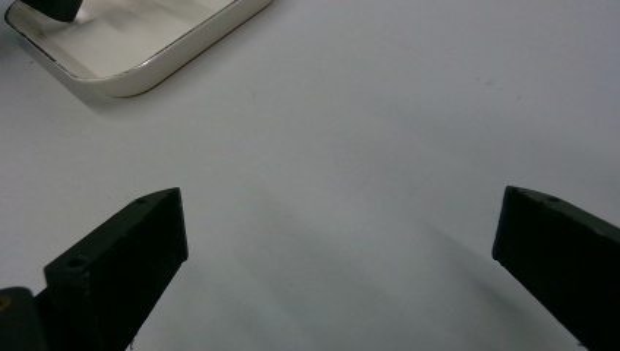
### What's the distance to the tray @ (139, 72) from the camera position? (in mm) Reply in plain English.
That's 163 mm.

### I need the actual distance from the spot at (423, 47) to the tray @ (139, 72), not the on-screen one. (in mm) Reply in plain English.
151 mm

### Determine the distance from the spot at (342, 300) to the spot at (158, 98). (in mm) Reply in plain English.
The distance is about 143 mm.

### How far away from the viewer does the spot at (15, 145) sit? (in mm) Reply in plain English.
Its depth is about 166 mm.

### How far from the camera would you say the spot at (423, 47) is? (in mm) Reply in plain English.
172 mm.

### In this photo, does the spot at (158, 98) lie less than 100 mm from the point the shot was taken from? Yes or no?
No.

